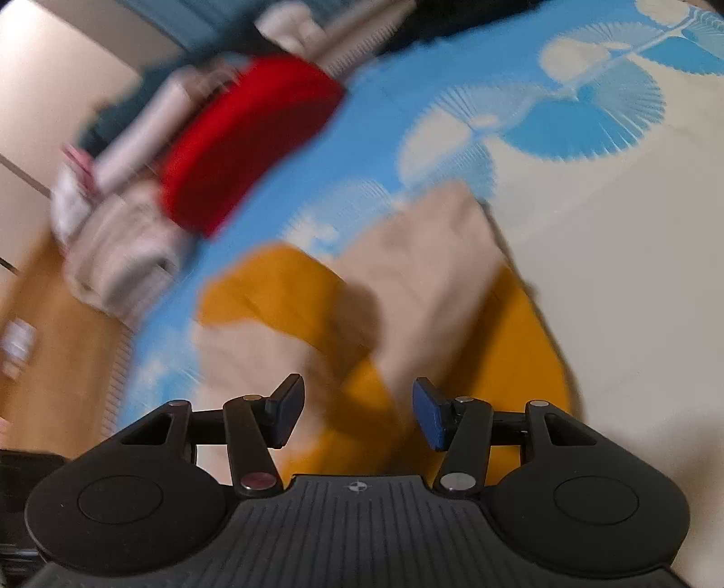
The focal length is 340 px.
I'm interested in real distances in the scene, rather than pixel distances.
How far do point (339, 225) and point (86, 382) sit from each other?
43.99 inches

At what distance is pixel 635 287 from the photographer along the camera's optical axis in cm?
20.3

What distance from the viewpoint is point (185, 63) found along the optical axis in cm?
68.3

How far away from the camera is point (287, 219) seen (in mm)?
634

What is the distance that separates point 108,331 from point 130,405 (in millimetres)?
468

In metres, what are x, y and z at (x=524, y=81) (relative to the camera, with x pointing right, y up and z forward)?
(0.246, 0.334, 0.382)

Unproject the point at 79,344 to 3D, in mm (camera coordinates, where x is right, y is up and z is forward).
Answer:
(-1054, -149, 947)

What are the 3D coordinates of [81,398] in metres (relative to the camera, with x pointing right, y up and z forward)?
(-0.985, -0.331, 0.866)

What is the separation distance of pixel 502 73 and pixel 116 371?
1466 mm

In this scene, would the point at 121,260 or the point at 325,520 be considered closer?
the point at 325,520

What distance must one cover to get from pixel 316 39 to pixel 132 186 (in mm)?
792

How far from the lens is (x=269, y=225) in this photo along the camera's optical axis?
674mm

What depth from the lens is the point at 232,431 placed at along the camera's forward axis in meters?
0.07

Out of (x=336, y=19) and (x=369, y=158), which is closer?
(x=369, y=158)

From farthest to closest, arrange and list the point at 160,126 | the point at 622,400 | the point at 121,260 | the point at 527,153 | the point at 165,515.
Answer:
the point at 121,260 > the point at 160,126 > the point at 527,153 > the point at 622,400 > the point at 165,515

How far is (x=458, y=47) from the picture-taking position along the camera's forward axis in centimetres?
55.2

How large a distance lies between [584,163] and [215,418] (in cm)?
37.8

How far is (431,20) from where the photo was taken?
639 mm

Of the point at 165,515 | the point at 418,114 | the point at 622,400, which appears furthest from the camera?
the point at 418,114

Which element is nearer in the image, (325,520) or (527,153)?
(325,520)

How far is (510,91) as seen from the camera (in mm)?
392

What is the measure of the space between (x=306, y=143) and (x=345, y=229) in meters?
0.42

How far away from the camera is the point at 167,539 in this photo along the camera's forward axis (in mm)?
37
